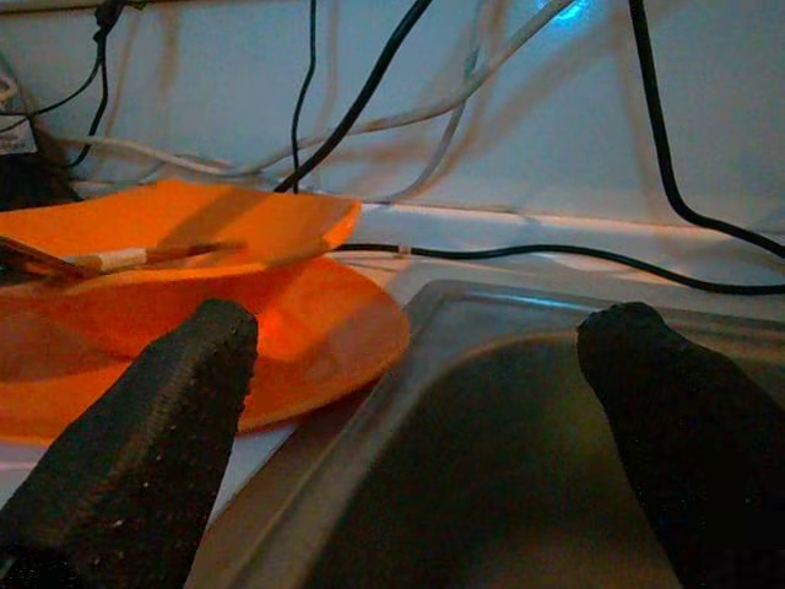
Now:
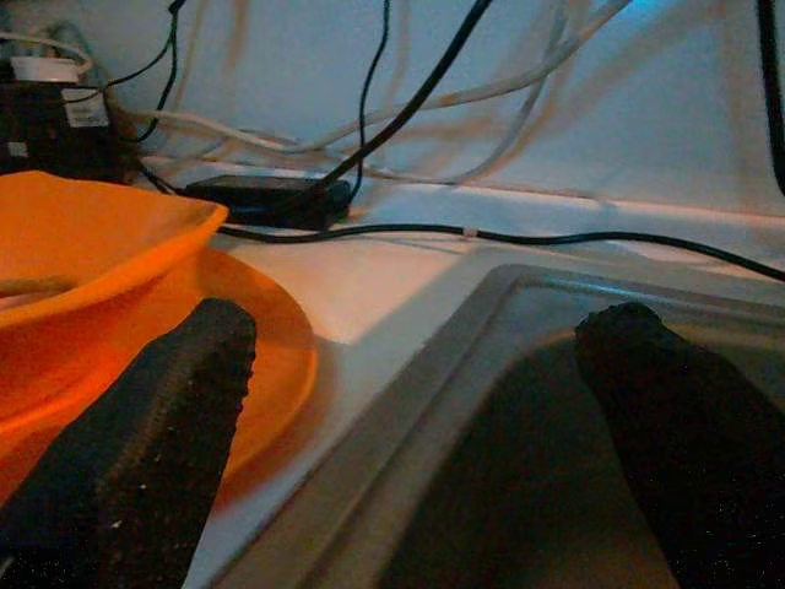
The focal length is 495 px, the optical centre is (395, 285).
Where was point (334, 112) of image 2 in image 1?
[268, 137]
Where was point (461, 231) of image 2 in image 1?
[396, 249]
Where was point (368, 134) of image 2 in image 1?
[302, 157]
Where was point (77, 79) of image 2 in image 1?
[2, 105]
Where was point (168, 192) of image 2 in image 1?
hidden
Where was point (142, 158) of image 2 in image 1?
[75, 184]
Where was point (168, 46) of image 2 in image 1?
[97, 72]
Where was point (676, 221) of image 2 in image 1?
[592, 233]
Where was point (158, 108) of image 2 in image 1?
[90, 134]
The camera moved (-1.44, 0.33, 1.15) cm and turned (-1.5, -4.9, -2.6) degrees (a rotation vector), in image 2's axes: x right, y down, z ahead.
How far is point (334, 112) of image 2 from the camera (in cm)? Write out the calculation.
In image 1: (268, 137)
Lens distortion: small
With the camera's turn undone = (268, 137) rotated by (1.5, 4.9, 2.6) degrees = (318, 121)
Disparity in x = 318 - 334 = -16 px
Pixels from centre = 318 - 395 = -77 px
Depth = (focal length * move right - pixels from centre * move ahead) / disparity = (495 * (-1.44) - (-77) * 1.15) / (-16) = (-712.8 - (-88.55)) / (-16) = -624.25 / (-16) = 39.0 cm
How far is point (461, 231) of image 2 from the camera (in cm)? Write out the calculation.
In image 1: (396, 249)
Lens distortion: small
With the camera's turn undone = (396, 249) rotated by (1.5, 4.9, 2.6) degrees = (440, 237)
Disparity in x = 440 - 461 = -21 px
Pixels from centre = 440 - 395 = 45 px
Depth = (focal length * move right - pixels from centre * move ahead) / disparity = (495 * (-1.44) - 45 * 1.15) / (-21) = (-712.8 - 51.75) / (-21) = -764.55 / (-21) = 36.4 cm
